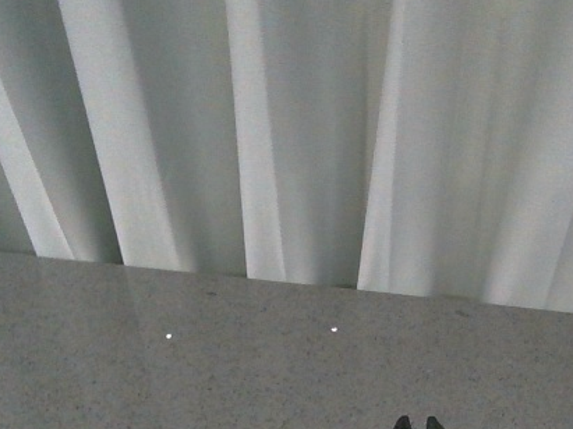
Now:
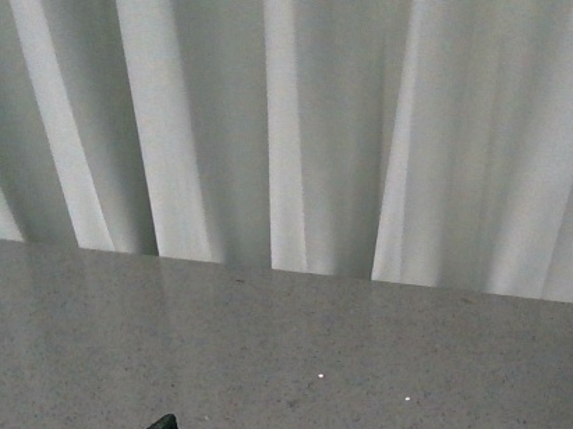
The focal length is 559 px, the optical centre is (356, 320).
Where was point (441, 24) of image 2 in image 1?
[429, 3]
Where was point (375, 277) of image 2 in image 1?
[361, 287]
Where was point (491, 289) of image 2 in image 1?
[489, 298]
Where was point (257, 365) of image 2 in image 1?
[225, 399]
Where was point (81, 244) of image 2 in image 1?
[38, 252]
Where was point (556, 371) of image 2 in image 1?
[563, 399]
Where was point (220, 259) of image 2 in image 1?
[191, 268]
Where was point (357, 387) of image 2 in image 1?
[338, 426]
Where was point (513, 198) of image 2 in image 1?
[514, 200]
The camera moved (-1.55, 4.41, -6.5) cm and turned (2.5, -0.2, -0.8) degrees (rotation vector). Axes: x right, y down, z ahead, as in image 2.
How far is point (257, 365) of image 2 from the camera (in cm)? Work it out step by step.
In image 1: (225, 399)
Lens distortion: small
With the camera's turn undone = (225, 399) rotated by (-2.5, 0.2, 0.8) degrees = (225, 422)
Shift in y = 422 − 365 = 57 px
Pixels from centre = 422 − 320 = 102 px
Depth = (focal length × move down − pixels from centre × move ahead) ÷ shift = (559 × 4.41 − 102 × (-6.5)) ÷ 57 = (2465.19 − (-663)) ÷ 57 = 3128.19 ÷ 57 = 54.9 cm
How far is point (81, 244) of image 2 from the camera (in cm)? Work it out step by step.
In image 1: (38, 252)
Lens distortion: small
With the camera's turn undone = (38, 252) rotated by (-2.5, 0.2, 0.8) degrees = (43, 272)
Shift in x = 43 − 81 = -38 px
Pixels from centre = 43 − 356 = -313 px
Depth = (focal length × move right − pixels from centre × move ahead) ÷ shift = (559 × (-1.55) − (-313) × (-6.5)) ÷ (-38) = (-866.45 − 2034.5) ÷ (-38) = -2900.95 ÷ (-38) = 76.3 cm
